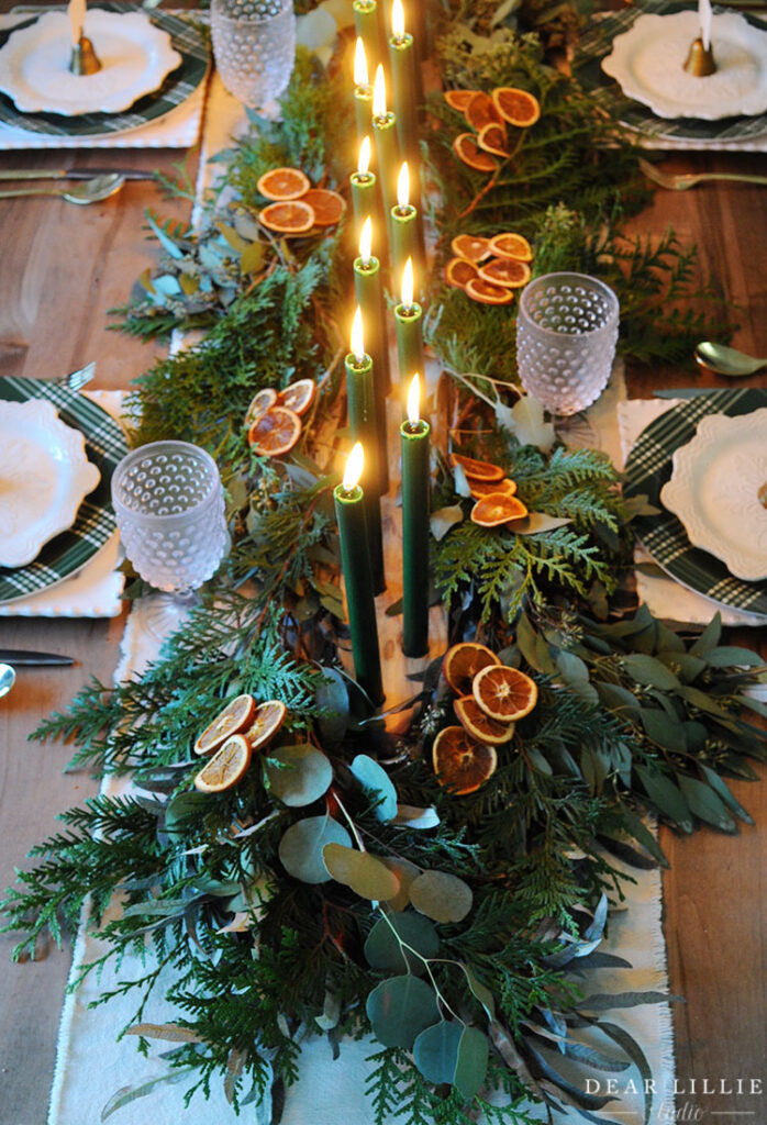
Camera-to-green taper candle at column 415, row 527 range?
~1.27 metres.
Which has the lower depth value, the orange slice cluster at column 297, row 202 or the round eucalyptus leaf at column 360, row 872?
The round eucalyptus leaf.
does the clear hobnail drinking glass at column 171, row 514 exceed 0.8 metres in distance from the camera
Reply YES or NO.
YES.
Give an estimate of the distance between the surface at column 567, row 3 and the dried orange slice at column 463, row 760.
~1.01 metres.
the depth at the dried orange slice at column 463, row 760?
~1.32 metres.
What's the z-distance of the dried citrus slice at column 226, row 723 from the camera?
~1.30 metres.
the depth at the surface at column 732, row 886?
~1.32 metres.
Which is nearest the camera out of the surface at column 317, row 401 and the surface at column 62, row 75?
The surface at column 317, row 401.
